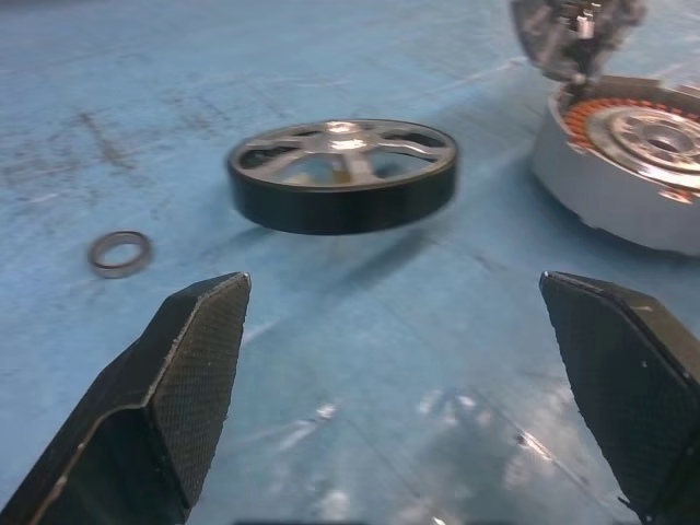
the spot at (264, 456) camera range:
4.3 in
the spot at (252, 339) camera range:
5.2 in
the spot at (465, 305) camera range:
5.7 in
the spot at (153, 323) camera range:
2.9 in
the spot at (676, 126) camera range:
7.0 in
the spot at (361, 24) camera range:
12.2 in
dist the spot at (264, 456) to the spot at (153, 323):
2.1 in
